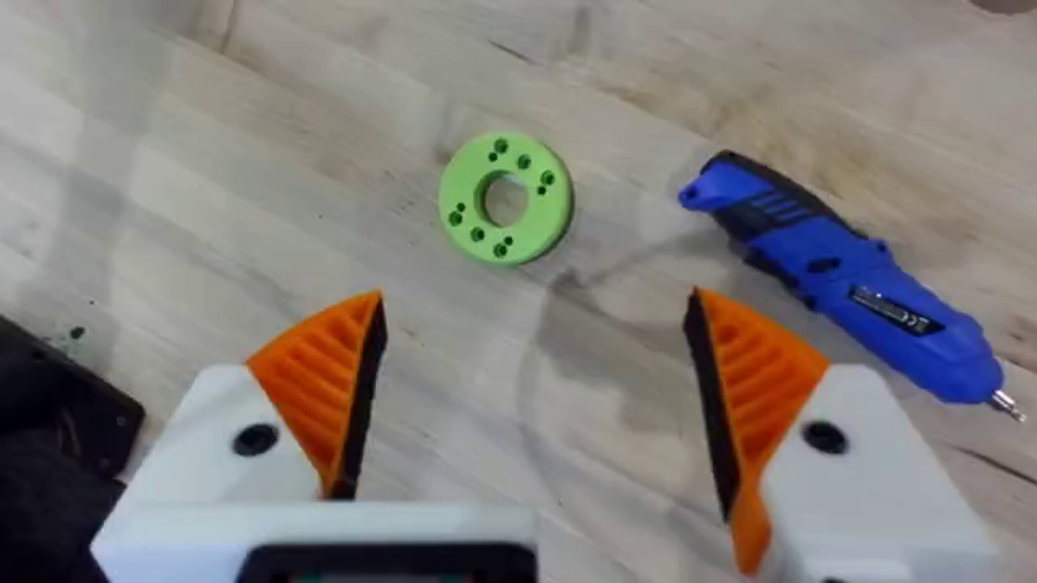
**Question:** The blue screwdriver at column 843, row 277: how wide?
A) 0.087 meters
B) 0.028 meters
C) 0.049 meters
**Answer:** C) 0.049 meters

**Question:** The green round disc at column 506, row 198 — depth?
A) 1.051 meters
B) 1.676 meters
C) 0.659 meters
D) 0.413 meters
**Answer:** D) 0.413 meters

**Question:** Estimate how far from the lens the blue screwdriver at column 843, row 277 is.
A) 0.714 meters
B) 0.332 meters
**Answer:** B) 0.332 meters

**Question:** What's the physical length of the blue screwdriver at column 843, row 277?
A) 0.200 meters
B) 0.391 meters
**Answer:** A) 0.200 meters

